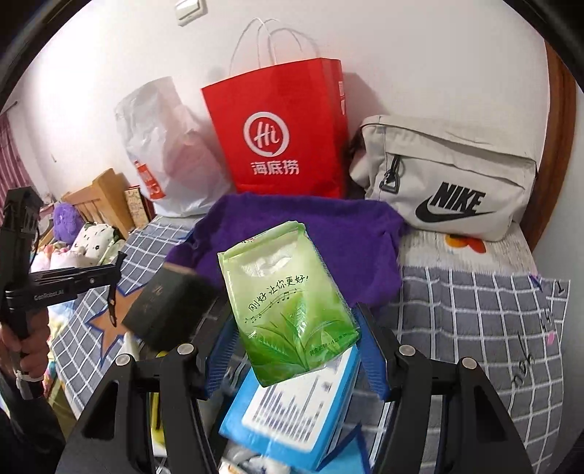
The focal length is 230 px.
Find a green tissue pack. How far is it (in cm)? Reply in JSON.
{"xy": [292, 315], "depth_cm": 9.3}
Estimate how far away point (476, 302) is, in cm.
23.2
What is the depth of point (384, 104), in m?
0.343
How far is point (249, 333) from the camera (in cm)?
9.1
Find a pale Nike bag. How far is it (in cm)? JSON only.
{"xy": [451, 178], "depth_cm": 26.7}
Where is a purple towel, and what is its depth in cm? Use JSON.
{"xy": [356, 236], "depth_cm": 34.6}
